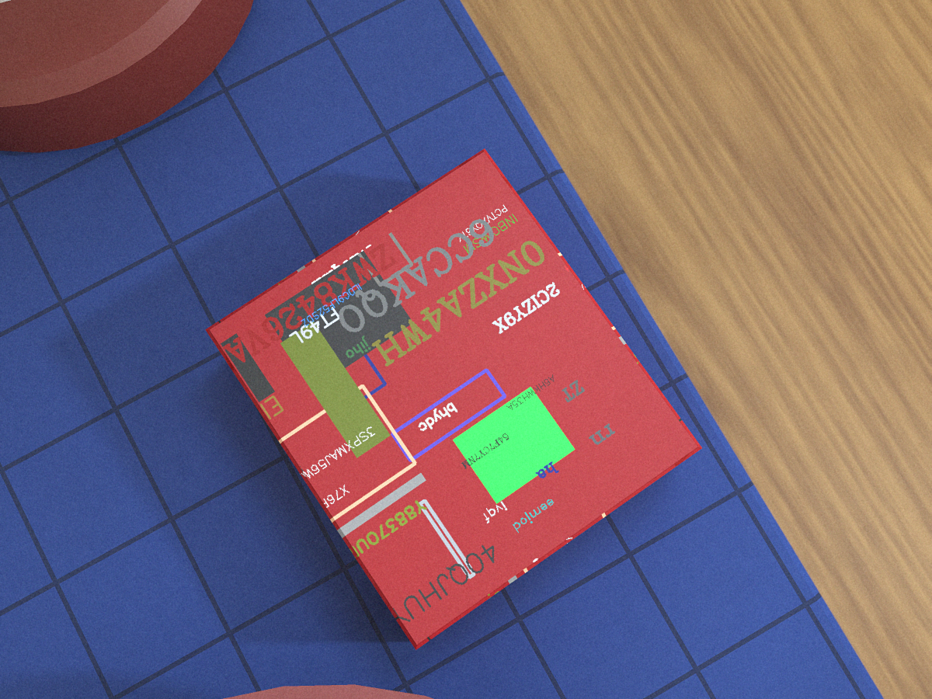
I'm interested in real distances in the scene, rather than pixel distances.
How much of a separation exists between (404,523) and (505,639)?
0.143ft

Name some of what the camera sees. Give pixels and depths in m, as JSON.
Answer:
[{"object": "box", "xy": [452, 395], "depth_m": 0.240}]

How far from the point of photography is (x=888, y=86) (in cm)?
101.0

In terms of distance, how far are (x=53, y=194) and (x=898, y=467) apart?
82.4 cm

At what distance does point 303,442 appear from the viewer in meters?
0.237

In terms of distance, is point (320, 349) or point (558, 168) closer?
point (320, 349)

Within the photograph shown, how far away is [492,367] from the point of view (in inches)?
9.48

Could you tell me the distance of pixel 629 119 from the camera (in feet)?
3.286

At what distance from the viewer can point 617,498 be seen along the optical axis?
236 millimetres

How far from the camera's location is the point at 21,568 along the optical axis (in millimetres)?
260

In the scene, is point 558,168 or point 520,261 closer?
point 520,261

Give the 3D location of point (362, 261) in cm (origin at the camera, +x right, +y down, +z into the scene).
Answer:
(-2.2, -1.9, 24.5)

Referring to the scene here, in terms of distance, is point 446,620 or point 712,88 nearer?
point 446,620

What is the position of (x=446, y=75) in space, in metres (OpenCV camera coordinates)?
(-0.005, -0.069, 0.284)

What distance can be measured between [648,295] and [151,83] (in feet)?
2.447

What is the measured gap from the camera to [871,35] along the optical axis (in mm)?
1019

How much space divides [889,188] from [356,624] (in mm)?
858

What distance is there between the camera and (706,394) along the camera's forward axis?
3.133ft
